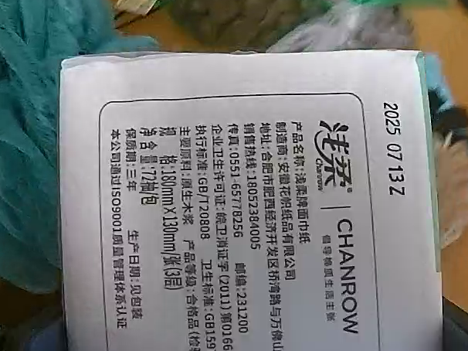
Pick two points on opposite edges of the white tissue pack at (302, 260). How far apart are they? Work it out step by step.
Physical size ≈ 7.9 cm
Edge pixels: (62, 266), (438, 257)
Apparent size = sqrt((438 - 62)^2 + (266 - 257)^2) = 376 px
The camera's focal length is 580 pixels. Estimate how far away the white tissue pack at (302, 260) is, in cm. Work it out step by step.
Distance = focal length * physical size / apparent size = 580 * 7.9 / 376 = 12.2 cm
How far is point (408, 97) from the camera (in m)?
0.124
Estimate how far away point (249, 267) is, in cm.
11.4
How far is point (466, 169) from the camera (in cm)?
42.5
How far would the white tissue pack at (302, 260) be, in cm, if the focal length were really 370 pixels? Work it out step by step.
Distance = focal length * physical size / apparent size = 370 * 7.9 / 376 = 7.8 cm
